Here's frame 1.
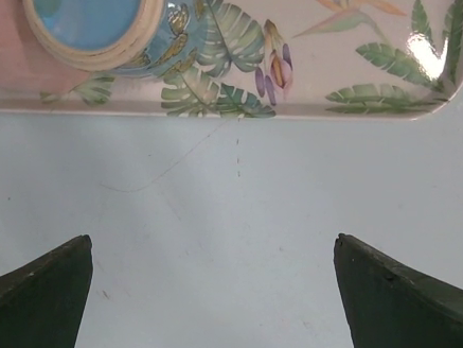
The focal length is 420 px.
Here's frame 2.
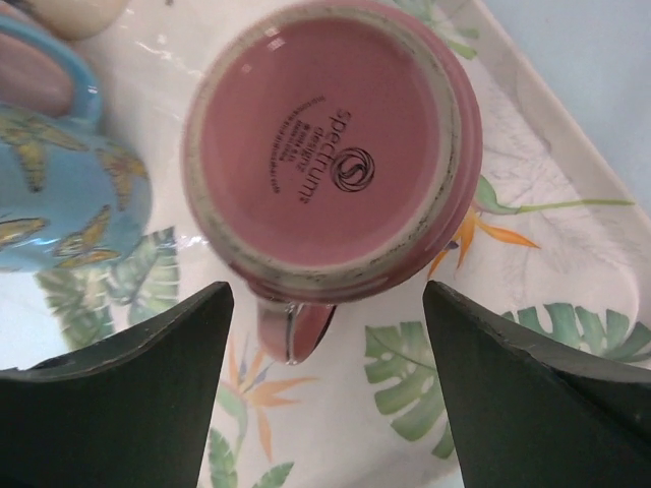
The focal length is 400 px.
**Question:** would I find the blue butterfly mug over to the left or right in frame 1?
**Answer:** Left

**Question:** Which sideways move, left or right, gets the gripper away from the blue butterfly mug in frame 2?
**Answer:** Right

